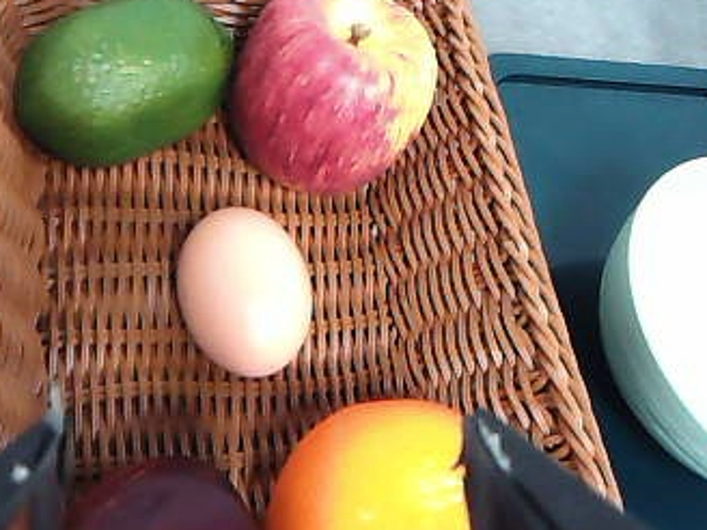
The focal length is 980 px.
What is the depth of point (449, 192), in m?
0.361
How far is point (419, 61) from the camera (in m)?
0.338
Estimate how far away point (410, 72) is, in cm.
33.4
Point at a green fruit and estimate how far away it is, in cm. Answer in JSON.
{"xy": [121, 78], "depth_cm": 31.7}
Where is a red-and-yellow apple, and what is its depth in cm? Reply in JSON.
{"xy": [337, 78], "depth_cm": 32.4}
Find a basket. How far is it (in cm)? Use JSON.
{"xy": [54, 253], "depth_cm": 33.8}
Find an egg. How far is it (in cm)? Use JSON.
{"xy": [240, 268], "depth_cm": 31.5}
